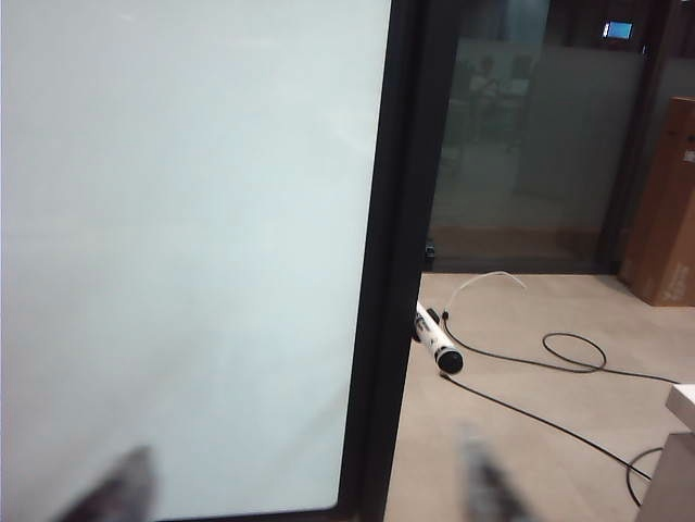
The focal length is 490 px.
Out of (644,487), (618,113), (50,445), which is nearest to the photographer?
(50,445)

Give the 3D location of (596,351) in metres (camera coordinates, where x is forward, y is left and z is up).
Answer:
(2.092, -1.024, -0.389)

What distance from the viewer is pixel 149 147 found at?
26.8 centimetres

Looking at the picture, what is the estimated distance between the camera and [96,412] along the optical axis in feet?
1.048

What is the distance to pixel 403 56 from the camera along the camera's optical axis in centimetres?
27.3

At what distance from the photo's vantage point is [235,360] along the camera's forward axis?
1.070ft

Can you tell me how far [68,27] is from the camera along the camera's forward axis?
241 mm

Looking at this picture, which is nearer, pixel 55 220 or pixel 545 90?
pixel 55 220

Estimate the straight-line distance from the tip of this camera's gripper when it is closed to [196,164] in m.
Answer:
0.217

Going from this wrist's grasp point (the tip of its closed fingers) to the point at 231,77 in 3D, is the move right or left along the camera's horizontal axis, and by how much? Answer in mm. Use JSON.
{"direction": "left", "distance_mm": 56}

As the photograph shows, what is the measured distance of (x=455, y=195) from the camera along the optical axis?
99.95 inches

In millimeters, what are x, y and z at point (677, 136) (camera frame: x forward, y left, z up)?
(2448, -1597, 607)

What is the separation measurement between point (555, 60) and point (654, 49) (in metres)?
0.528

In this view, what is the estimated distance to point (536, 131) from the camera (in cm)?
250.5

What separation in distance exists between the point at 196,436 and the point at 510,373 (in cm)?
170.2

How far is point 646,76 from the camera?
2491 mm

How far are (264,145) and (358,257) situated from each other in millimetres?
91

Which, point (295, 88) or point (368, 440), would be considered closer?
point (295, 88)

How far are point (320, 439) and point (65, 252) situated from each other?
212 mm

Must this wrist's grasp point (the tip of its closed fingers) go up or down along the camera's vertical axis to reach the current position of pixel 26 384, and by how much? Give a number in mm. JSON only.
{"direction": "down", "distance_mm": 39}

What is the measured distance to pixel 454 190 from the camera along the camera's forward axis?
8.301 ft

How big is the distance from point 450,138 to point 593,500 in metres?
1.657

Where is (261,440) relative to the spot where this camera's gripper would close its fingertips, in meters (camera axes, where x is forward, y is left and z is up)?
(0.258, 0.057, -0.092)

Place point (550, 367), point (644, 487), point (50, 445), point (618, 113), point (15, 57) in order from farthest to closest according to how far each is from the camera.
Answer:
point (618, 113) > point (550, 367) > point (644, 487) > point (50, 445) > point (15, 57)

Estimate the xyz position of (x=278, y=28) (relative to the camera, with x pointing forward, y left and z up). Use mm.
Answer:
(259, 39, 120)

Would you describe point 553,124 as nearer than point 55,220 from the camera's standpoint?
No

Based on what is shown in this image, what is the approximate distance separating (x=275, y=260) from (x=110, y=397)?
5.46 inches
